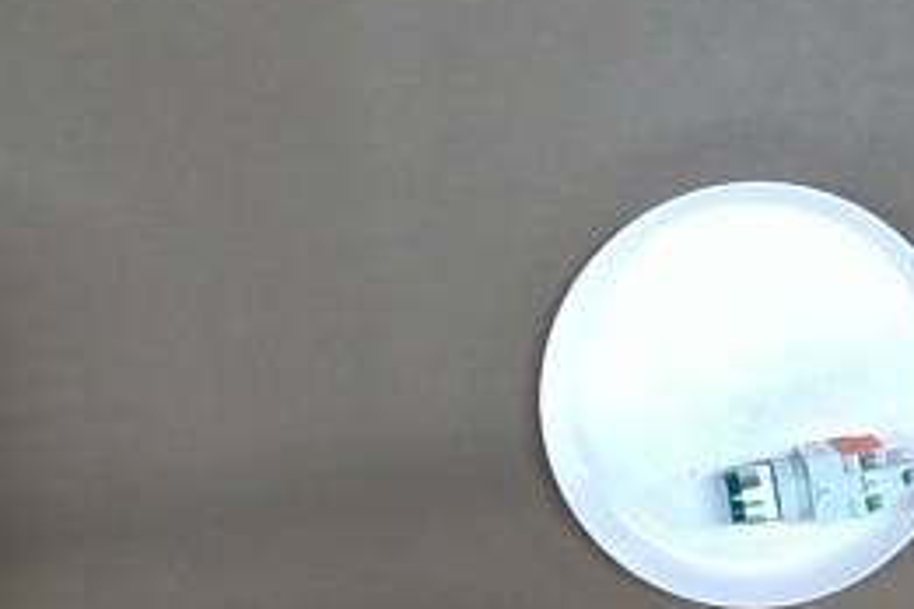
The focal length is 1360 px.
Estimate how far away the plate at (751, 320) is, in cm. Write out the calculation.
True size ≈ 18.5 cm
Edge pixels: (754, 183), (754, 607)
Size in pixels = 607 - 183 = 424 px
Distance from the camera = focal length · true size / size in pixels = 1360 · 18.5 / 424 = 59.3 cm
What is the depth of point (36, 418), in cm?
60.9
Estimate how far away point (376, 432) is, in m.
0.61
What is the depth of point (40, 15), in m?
0.58
